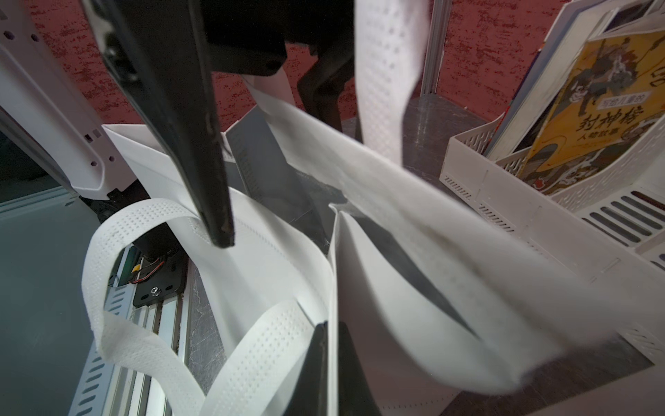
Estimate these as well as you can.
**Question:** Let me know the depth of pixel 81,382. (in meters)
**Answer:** Estimated at 0.292 m.

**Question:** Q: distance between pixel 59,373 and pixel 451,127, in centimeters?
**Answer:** About 80.8 cm apart.

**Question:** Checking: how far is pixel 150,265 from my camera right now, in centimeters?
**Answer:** It's roughly 38.5 cm from the lens.

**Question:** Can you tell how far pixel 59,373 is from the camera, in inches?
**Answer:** It's about 11.9 in away.

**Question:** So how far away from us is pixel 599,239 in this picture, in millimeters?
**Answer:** It's roughly 250 mm from the lens.

